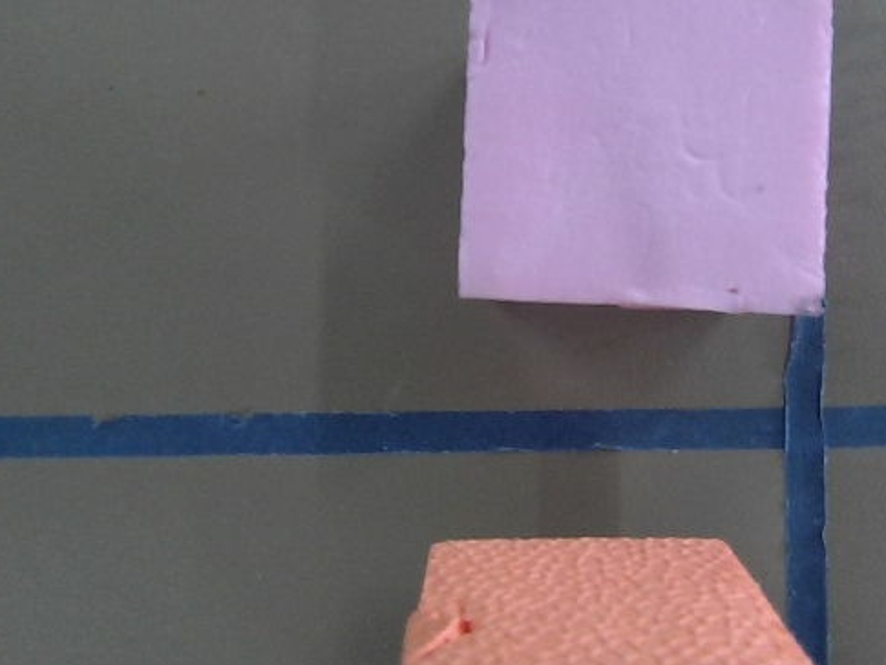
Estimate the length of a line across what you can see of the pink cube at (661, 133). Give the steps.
Real span: about 6.1 cm
Edges: (467, 125), (827, 140)
Span in pixels = sqrt((827 - 467)^2 + (140 - 125)^2) = 360 px
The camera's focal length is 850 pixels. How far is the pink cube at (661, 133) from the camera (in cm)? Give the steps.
Distance = focal length * real span / span in pixels = 850 * 6.1 / 360 = 14.4 cm
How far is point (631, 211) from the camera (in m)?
0.143
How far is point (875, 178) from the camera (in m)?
0.205
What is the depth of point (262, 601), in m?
0.198
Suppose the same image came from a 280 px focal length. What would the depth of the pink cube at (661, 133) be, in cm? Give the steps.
Distance = focal length * real span / span in pixels = 280 * 6.1 / 360 = 4.7 cm
